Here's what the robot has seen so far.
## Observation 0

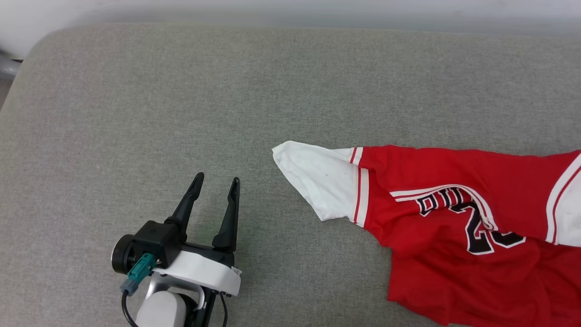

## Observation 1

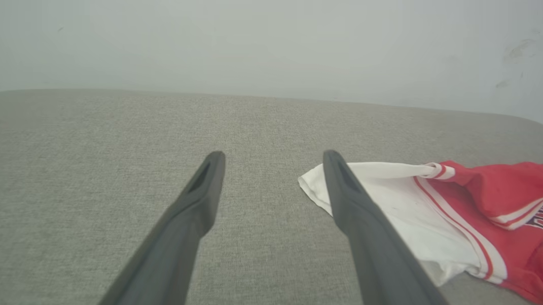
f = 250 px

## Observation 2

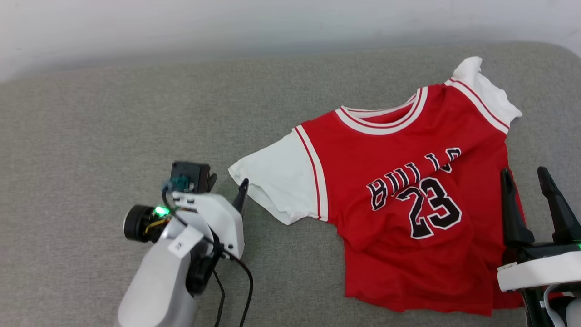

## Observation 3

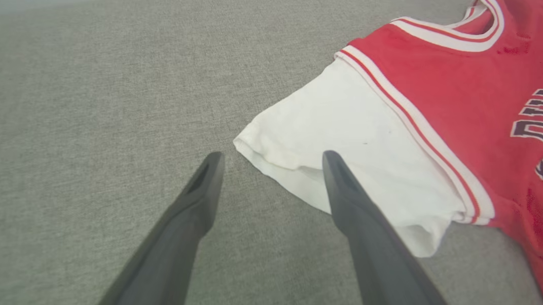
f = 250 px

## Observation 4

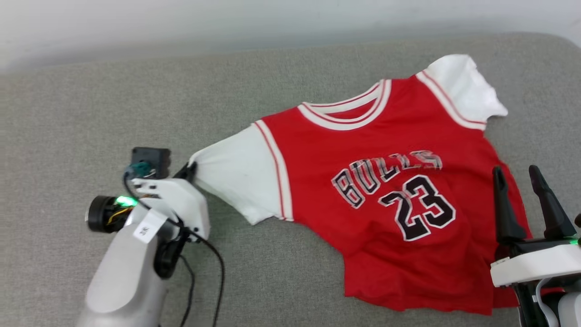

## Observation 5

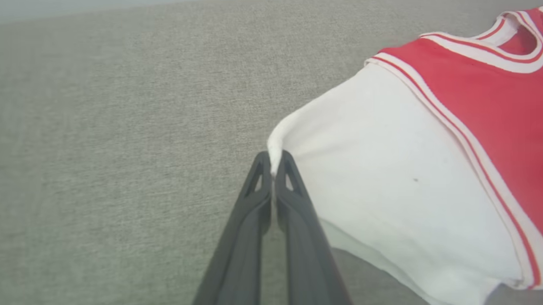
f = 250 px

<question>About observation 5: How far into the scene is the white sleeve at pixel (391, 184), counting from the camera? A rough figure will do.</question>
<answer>15 centimeters</answer>
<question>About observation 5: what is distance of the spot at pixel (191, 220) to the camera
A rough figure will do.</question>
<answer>14 centimeters</answer>
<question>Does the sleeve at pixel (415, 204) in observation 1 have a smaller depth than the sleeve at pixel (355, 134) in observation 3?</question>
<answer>no</answer>
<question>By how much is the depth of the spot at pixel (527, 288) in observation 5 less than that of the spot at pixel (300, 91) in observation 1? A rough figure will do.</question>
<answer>46 centimeters</answer>
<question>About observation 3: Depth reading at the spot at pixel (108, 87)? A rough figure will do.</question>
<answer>19 centimeters</answer>
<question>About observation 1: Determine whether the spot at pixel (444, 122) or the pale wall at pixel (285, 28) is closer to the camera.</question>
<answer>the spot at pixel (444, 122)</answer>
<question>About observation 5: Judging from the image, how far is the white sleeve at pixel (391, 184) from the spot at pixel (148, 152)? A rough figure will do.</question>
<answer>15 centimeters</answer>
